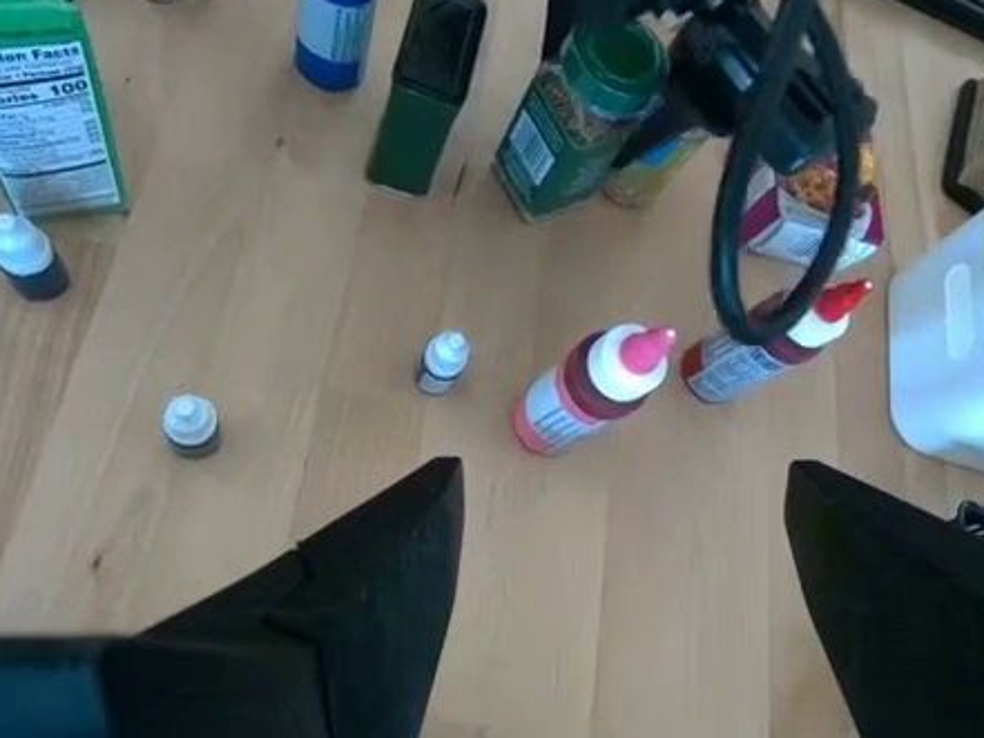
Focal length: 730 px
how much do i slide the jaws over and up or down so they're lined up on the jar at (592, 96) 0 millimeters to the left, 55 millimeters up
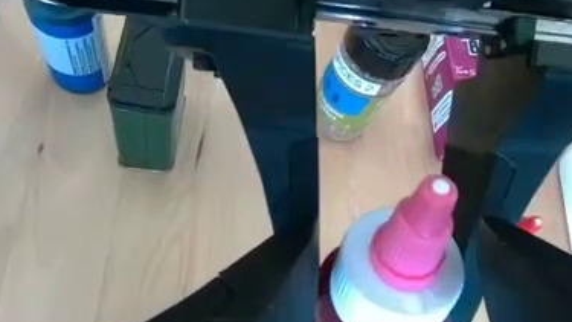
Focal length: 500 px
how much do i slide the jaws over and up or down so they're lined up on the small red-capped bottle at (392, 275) 4 millimeters to the left, 1 millimeter down
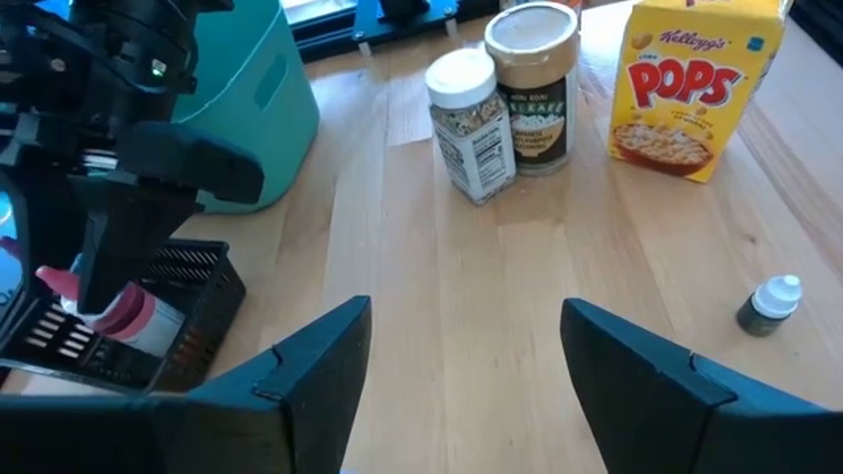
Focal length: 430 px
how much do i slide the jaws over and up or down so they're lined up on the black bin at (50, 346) 304 millimeters to the left, 135 millimeters down
